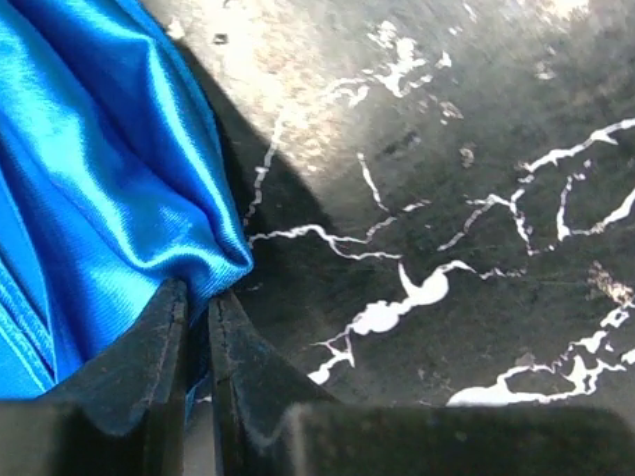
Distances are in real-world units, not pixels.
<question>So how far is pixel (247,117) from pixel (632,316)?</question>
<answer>About 10.8 centimeters</answer>
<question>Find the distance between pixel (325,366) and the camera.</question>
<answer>About 17.8 centimeters</answer>
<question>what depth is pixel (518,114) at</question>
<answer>About 15.4 centimeters</answer>
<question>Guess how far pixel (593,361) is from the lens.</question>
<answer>About 16.5 centimeters</answer>
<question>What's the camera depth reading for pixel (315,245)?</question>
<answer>About 17.0 centimeters</answer>
